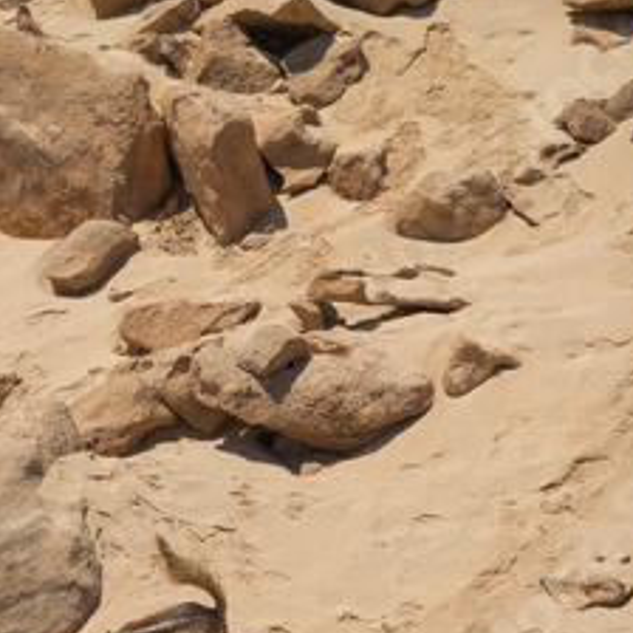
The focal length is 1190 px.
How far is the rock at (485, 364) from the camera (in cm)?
382.0
